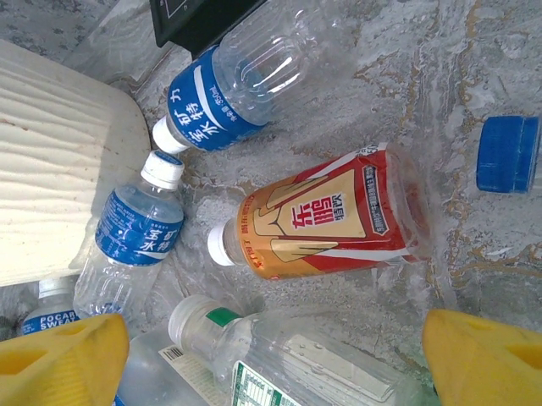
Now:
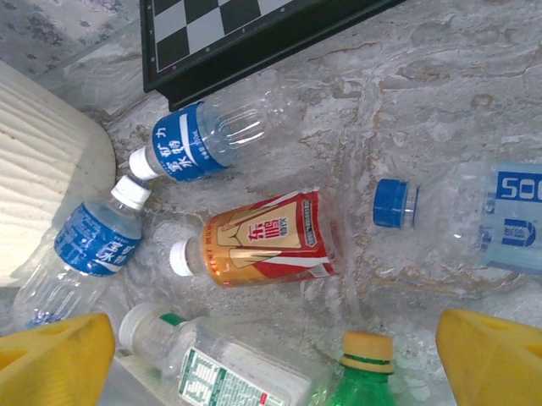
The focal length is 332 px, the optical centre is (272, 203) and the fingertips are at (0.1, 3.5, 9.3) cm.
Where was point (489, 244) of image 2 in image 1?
out of view
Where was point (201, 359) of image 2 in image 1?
[252, 377]
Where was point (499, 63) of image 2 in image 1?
out of view
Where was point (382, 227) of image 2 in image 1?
[491, 192]
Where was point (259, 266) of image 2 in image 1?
[311, 259]
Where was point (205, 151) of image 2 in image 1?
[230, 111]
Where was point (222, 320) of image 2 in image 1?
[279, 313]
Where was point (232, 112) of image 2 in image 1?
[255, 52]
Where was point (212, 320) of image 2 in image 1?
[262, 323]
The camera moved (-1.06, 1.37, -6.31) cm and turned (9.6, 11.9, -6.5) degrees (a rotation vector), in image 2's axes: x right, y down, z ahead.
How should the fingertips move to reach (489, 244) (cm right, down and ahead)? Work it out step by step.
Same point in image 1: out of view, so can't triangulate
Depth by eye ≈ 17.4 cm
Right of the camera ≈ 11.6 cm
Down from the camera ≈ 2.2 cm
Offset = (right, down, depth) - fingertips = (11.6, 2.2, 17.4) - (0.1, 3.5, 9.3) = (11.5, -1.3, 8.1) cm
Would the fingertips close on that exact spot? no
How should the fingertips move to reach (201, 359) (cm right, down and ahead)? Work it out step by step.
Same point in image 1: (252, 377)
Lens distortion: small
With the camera's turn undone = (252, 377) rotated by (-9.6, -11.9, 6.5) degrees = (148, 457)
Disparity in y = 457 - 359 = 98 px
Pixels from centre = 457 - 203 = 254 px
Depth = (focal length × move down - pixels from centre × move ahead) / disparity = (332 × 1.37 - 254 × (-6.31)) / 98 = (454.84 - (-1602.74)) / 98 = 2057.58 / 98 = 21.0 cm
Right of the camera = (x - centre x) × depth / focal length = (201 - 272) × 21.0 / 332 = -4.5 cm
Down from the camera = (y - centre y) × depth / focal length = (359 - 203) × 21.0 / 332 = 9.9 cm
Offset = (right, down, depth) - fingertips = (-4.5, 9.9, 21.0) - (0.1, 3.5, 9.3) = (-4.6, 6.4, 11.7) cm
Would the fingertips close on that exact spot? no
